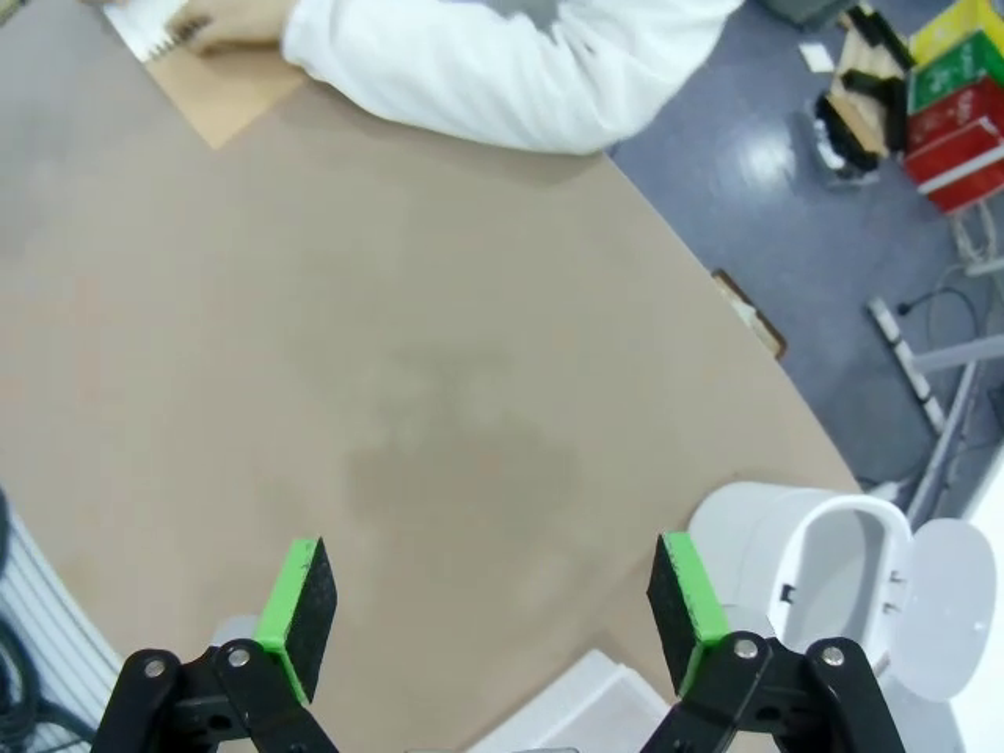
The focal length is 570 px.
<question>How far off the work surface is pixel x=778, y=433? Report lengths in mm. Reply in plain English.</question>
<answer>Its height is 0 mm.</answer>
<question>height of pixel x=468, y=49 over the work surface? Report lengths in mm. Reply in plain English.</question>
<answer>It's 73 mm up.</answer>
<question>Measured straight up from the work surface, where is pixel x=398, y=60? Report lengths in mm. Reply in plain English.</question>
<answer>Its height is 59 mm.</answer>
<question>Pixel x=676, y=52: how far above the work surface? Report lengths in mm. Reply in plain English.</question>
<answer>It's 100 mm up.</answer>
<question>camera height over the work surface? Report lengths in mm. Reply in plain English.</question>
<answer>It's 420 mm up.</answer>
